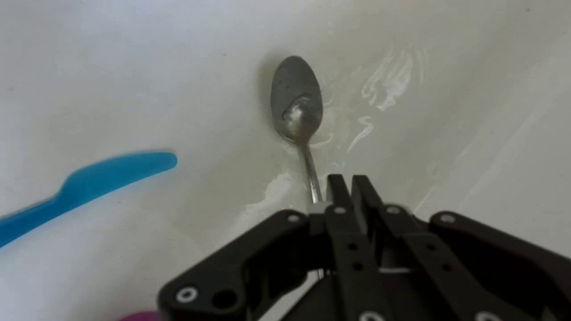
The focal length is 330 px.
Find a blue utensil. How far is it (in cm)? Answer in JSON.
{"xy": [90, 193], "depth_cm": 22.7}
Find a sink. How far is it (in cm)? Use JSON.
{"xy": [108, 68], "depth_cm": 22.1}
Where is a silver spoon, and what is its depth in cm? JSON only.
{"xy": [296, 104], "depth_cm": 24.8}
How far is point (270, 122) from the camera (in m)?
0.252
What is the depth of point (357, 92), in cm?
26.5
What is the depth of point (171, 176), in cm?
24.0
